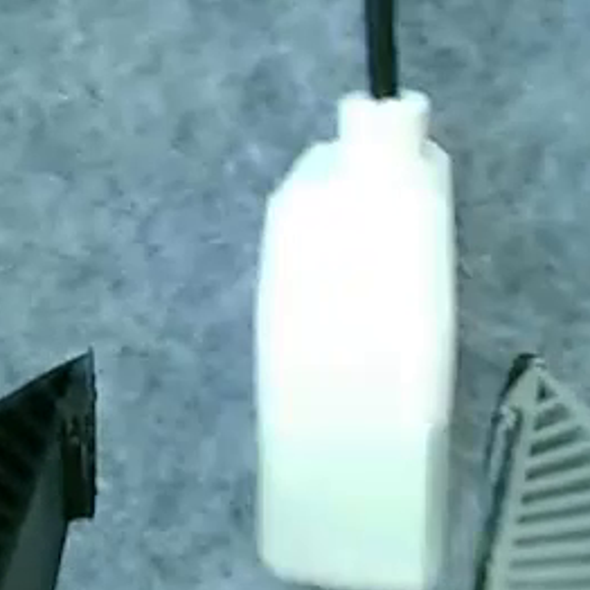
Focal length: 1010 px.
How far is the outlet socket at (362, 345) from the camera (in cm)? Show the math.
Physical size ≈ 2.3 cm
Edges: (255, 345), (456, 345)
Size in pixels = 456 - 255 = 201 px
Depth = focal length * physical size / size in pixels = 1010 * 2.3 / 201 = 11.6 cm
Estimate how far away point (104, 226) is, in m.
0.139
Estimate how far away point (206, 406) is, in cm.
14.5
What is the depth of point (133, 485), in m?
0.150
